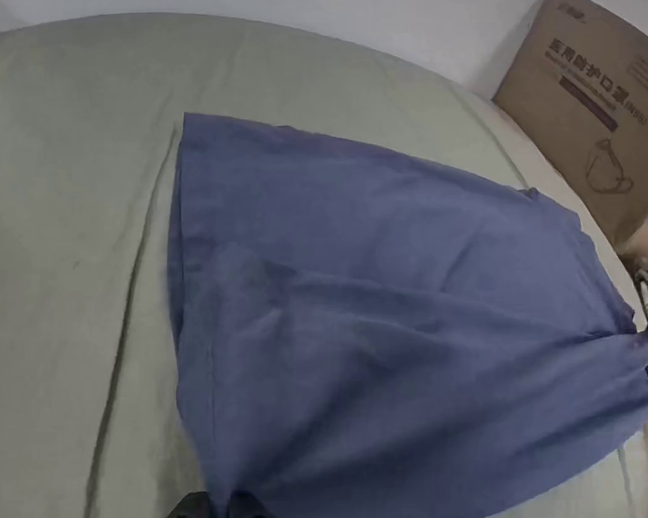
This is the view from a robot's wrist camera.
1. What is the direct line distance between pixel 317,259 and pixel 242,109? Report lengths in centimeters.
21.5 centimetres
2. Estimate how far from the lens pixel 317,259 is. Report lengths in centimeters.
23.3 centimetres
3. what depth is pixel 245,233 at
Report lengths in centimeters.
22.9 centimetres
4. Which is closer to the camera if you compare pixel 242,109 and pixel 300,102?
pixel 242,109
